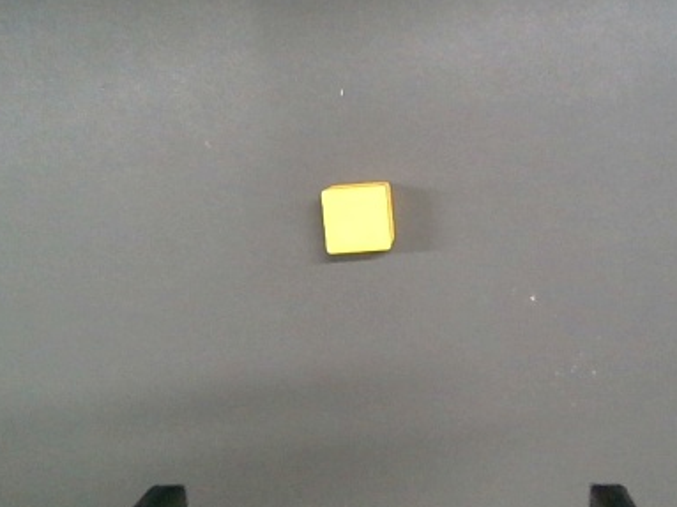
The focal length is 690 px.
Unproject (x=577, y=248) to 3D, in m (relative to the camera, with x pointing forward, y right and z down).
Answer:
(0.561, 0.202, -0.005)

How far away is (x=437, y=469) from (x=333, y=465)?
9.5 cm

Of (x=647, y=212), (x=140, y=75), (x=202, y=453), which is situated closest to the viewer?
(x=647, y=212)

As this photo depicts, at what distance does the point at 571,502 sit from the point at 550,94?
36.3 centimetres

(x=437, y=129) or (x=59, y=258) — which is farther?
(x=59, y=258)

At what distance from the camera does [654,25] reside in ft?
1.724

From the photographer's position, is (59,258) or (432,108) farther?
(59,258)

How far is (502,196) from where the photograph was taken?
0.563 metres

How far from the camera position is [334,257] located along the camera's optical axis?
1.939ft

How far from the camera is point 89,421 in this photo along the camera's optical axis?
0.646m

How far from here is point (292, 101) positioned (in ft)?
1.887

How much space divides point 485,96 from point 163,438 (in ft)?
1.364

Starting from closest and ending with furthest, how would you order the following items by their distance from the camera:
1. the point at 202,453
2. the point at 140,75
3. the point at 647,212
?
1. the point at 647,212
2. the point at 140,75
3. the point at 202,453

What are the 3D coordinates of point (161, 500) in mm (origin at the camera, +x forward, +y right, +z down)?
(147, -37, 52)

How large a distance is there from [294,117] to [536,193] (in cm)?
21.1

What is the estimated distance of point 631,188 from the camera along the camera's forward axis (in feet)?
1.795

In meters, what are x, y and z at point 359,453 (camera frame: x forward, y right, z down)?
(0.616, 0.020, 0.180)

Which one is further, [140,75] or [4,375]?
[4,375]

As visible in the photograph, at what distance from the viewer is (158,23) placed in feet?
1.904

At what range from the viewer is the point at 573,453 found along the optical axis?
589 millimetres

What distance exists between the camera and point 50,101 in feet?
1.979

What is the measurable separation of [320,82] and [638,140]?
10.49 inches

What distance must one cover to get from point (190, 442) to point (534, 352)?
1.052ft
